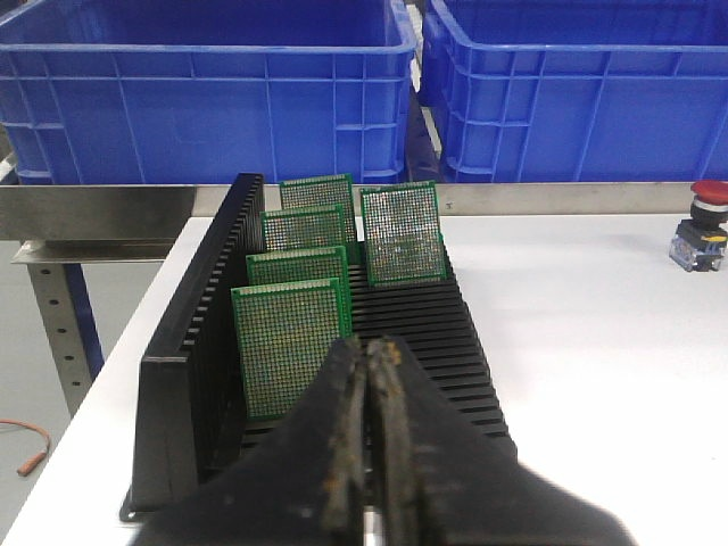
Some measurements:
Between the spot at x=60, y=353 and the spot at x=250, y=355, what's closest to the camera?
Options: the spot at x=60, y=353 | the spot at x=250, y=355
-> the spot at x=250, y=355
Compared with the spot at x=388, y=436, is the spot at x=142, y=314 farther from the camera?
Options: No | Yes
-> Yes
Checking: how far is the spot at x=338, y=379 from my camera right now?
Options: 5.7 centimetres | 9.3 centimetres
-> 9.3 centimetres
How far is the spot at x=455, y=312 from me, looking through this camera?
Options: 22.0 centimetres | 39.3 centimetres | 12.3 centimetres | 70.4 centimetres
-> 39.3 centimetres
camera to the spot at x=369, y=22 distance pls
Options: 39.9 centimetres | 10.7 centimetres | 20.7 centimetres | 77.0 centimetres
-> 77.0 centimetres
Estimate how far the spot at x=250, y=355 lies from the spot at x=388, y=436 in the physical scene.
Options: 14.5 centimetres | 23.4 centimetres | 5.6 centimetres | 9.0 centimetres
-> 23.4 centimetres
